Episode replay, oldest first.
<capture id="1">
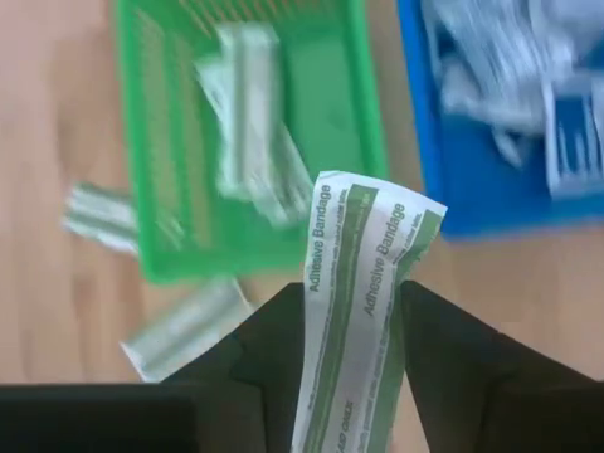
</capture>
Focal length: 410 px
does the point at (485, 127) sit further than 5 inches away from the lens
yes
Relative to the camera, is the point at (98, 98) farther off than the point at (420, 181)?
yes
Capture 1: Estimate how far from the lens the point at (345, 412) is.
approx. 4.3 inches
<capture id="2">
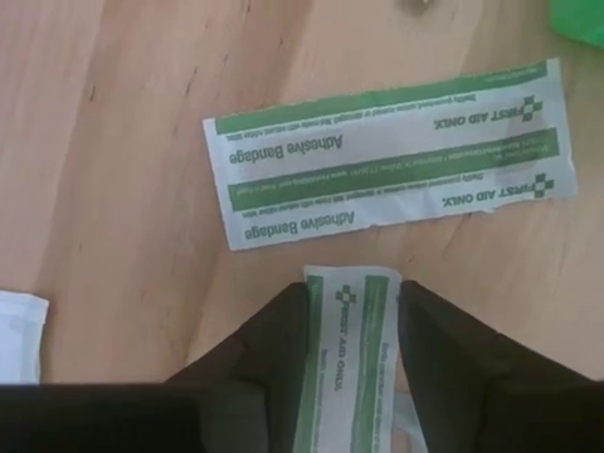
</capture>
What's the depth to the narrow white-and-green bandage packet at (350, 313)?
approx. 4.2 inches
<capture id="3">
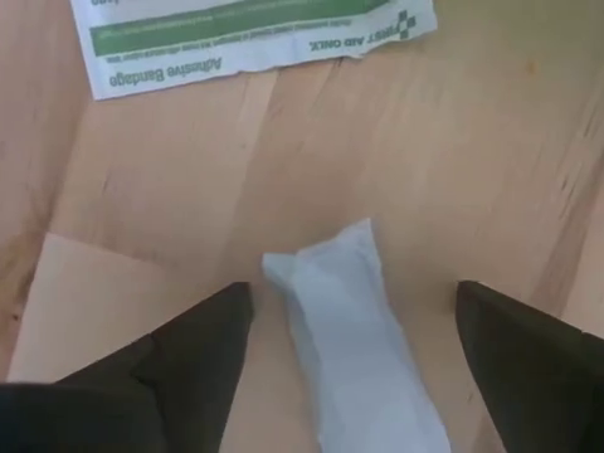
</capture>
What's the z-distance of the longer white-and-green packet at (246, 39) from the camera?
approx. 4.1 inches
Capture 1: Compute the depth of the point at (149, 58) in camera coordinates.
approx. 8.1 inches
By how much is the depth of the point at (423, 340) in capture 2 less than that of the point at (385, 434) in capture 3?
1.2 inches
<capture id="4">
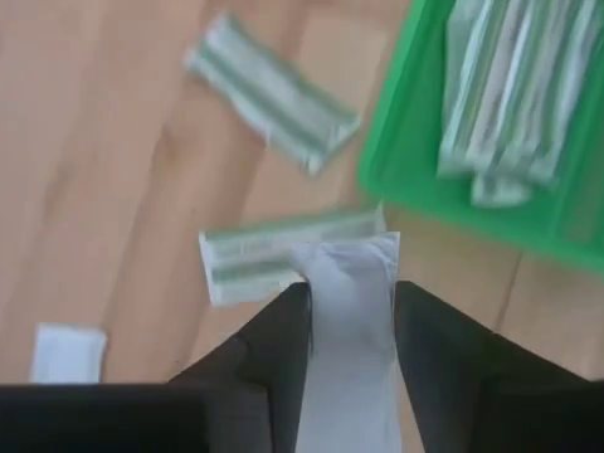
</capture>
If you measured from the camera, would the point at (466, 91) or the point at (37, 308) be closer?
the point at (466, 91)
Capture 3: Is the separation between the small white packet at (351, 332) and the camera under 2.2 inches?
no
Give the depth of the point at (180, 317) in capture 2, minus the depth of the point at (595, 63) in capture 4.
-2.9 inches
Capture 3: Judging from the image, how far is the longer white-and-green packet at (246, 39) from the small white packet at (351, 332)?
approx. 3.2 inches
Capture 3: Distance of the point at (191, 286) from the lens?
approx. 4.4 inches
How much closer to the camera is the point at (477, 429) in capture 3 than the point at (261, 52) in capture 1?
4.2 inches
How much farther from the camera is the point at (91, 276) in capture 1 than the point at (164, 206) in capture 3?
6.1 inches
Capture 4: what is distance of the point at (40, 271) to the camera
approx. 8.0 inches
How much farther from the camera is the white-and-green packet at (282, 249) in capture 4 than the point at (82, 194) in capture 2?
3.3 inches
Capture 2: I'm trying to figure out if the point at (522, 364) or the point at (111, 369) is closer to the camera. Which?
the point at (522, 364)
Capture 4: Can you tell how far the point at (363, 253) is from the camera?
approx. 4.5 inches
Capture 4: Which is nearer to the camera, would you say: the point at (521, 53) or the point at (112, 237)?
the point at (521, 53)
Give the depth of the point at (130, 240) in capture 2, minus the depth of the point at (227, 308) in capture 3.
1.0 inches
